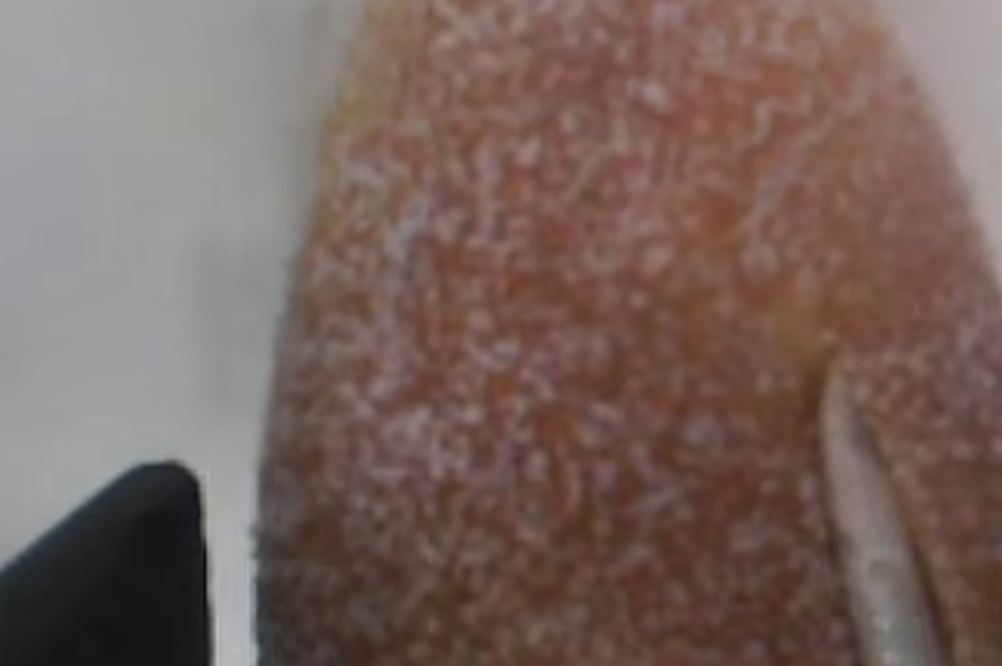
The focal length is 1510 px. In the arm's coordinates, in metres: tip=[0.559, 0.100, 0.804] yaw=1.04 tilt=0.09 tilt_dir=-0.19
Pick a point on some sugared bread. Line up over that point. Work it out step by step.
Sugared bread: pixel (630, 408)
Going straight down, the gripper lands at: (656, 572)
Error right in the picture: about -0.002 m
Error up in the picture: about 0.025 m
Picture right, in the arm's axes = (cos(yaw), sin(yaw)) = (cos(1.04), sin(1.04)) = (0.506, 0.862)
Picture up, in the arm's axes = (-sin(yaw), cos(yaw)) = (-0.862, 0.506)
Move = error right * picture right + error up * picture up = -0.002 * (0.506, 0.862) + 0.025 * (-0.862, 0.506) = (-0.023, 0.011) m
New position = tip + move = (0.559, 0.100) + (-0.023, 0.011) = (0.536, 0.111) m
Length of the move = sqrt((-0.023)^2 + 0.011^2) = 0.025 m
Already lined up (within 0.02 m)? 0.025 >= 0.02, so no
